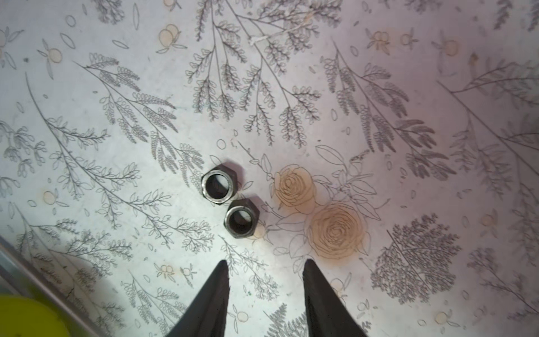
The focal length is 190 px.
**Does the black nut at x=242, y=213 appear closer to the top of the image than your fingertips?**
Yes.

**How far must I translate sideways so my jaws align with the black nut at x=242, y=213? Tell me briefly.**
Something like 0.015 meters left.

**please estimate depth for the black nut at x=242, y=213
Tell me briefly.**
0.130 meters.

